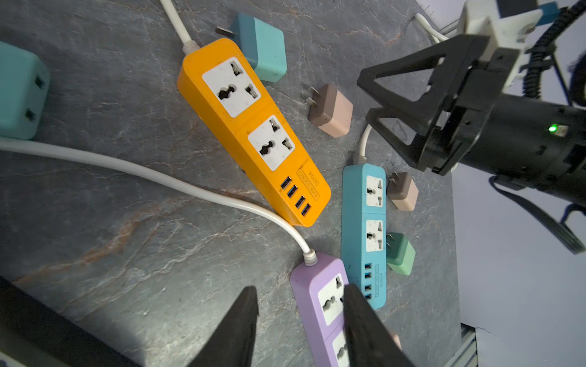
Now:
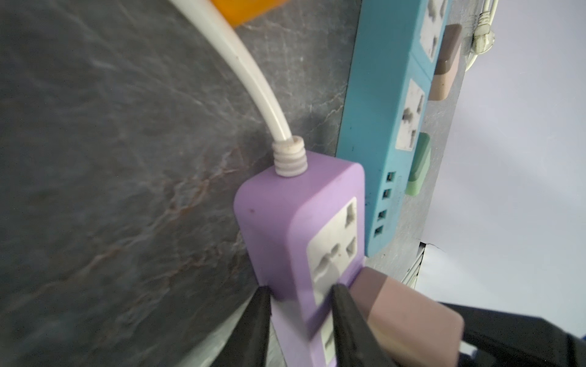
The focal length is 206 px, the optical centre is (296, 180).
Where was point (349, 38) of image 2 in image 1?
[338, 203]
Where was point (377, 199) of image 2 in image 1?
[361, 278]
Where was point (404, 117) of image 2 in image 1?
[369, 236]
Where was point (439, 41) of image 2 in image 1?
[383, 196]
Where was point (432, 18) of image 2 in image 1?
[373, 193]
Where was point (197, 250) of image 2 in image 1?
[284, 301]
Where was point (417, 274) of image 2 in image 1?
[476, 365]
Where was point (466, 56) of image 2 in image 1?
hidden
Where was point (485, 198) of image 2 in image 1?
[514, 273]
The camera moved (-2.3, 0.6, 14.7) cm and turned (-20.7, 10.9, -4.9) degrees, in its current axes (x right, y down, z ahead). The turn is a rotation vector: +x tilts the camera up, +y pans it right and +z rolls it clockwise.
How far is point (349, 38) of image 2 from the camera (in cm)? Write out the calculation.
In image 1: (338, 203)
Lens distortion: small, but non-square pixels can throw off triangulation
Depth by eye ~ 11.0 cm
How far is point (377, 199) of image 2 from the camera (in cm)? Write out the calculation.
In image 1: (361, 278)
Lens distortion: small, but non-square pixels can throw off triangulation
Depth by eye ~ 11.0 cm
